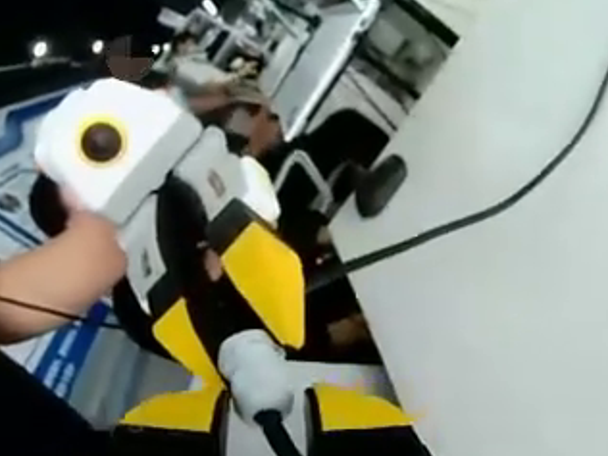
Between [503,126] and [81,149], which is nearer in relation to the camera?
[81,149]

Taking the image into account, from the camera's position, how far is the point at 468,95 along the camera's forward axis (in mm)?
493

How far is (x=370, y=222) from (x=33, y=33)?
3.427 meters

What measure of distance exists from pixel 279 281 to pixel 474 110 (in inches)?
16.46

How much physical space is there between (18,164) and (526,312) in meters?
2.518

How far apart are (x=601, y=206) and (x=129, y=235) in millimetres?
327

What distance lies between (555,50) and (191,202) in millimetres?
425

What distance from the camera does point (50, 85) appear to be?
9.323ft

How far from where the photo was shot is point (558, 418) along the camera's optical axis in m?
0.206

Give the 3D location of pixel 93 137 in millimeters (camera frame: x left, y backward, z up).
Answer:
(101, -174, 43)

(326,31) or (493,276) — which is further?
(326,31)

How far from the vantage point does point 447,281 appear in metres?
0.375

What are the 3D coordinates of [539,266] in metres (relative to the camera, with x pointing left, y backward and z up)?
(-0.189, -0.287, -0.034)

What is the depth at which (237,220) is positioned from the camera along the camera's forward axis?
0.169 m

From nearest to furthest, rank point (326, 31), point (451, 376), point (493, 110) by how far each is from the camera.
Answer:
1. point (451, 376)
2. point (493, 110)
3. point (326, 31)

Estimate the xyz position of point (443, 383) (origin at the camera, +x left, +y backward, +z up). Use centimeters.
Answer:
(-11.9, -31.1, -13.1)

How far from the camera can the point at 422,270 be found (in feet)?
1.370

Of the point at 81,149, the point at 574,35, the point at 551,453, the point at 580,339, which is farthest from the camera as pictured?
the point at 574,35

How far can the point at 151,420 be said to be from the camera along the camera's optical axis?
0.265 feet

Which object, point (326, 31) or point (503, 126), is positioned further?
point (326, 31)

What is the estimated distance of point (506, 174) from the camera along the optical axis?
370 millimetres

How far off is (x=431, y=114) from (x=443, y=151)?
95mm

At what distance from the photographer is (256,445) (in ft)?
1.081
